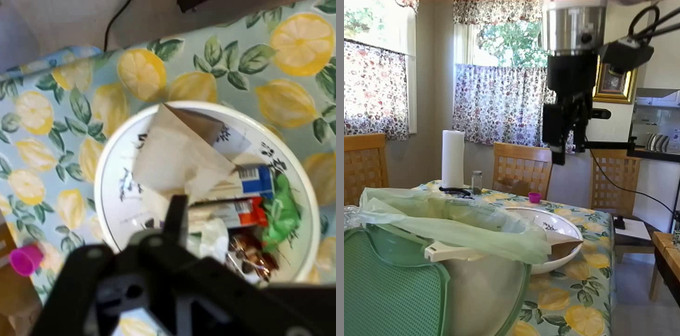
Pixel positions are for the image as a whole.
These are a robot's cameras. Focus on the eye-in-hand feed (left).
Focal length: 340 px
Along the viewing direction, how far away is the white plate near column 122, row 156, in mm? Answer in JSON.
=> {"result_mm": 526}
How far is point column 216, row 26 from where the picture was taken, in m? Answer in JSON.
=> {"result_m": 0.46}
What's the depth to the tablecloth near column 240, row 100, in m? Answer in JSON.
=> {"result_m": 0.47}
